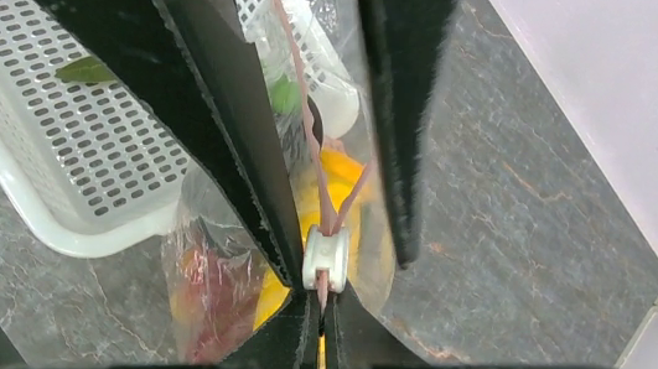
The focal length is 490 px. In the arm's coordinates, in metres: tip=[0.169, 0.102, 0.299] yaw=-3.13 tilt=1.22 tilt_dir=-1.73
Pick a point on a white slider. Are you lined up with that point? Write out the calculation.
White slider: pixel (326, 256)
Going straight down, the gripper lands at: (179, 339)
Offset right in the image ≈ -0.012 m (measured in the arm's xy plane; from this camera angle, the point appears right of the landing spot)
Offset up in the image ≈ 0.000 m
Image right, in the arm's axes = (cos(yaw), sin(yaw)) = (cos(-3.13), sin(-3.13)) = (-1.000, -0.012)
Image up, in the arm's axes = (-sin(yaw), cos(yaw)) = (0.012, -1.000)
Move = offset right × image right + offset up × image up = -0.012 × (-1.000, -0.012) + 0.000 × (0.012, -1.000) = (0.012, 0.000) m
Target = tip + move = (0.169, 0.102) + (0.012, 0.000) = (0.181, 0.102) m
Length of the move = √(0.012² + 0.000²) = 0.012 m
Lined up (within 0.02 m)? 0.012 < 0.02, so yes
